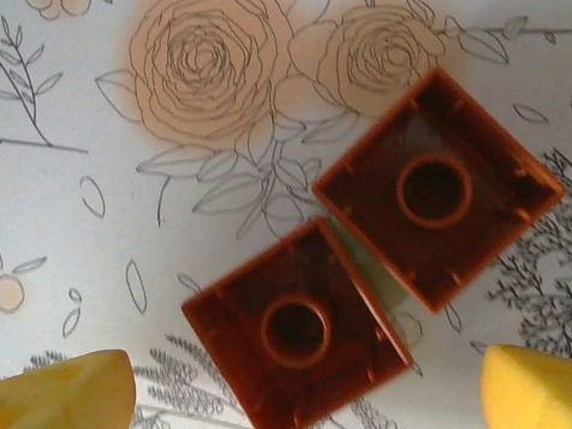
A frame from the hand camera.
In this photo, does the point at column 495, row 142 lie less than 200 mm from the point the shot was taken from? Yes
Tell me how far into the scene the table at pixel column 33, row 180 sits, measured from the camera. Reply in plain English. Maybe 120 mm.
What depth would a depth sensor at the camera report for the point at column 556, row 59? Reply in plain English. Looks like 99 mm.
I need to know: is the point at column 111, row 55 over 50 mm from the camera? Yes
